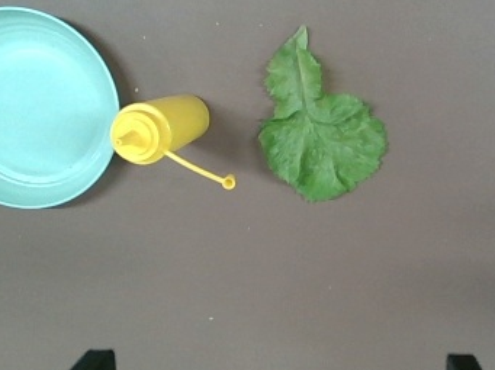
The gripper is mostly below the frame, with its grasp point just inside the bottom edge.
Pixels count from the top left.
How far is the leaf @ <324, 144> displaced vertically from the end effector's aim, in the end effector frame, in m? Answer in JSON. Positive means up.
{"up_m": 0.031}
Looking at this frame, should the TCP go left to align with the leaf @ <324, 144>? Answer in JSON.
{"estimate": false}
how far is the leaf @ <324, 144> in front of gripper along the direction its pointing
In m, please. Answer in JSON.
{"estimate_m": 0.406}
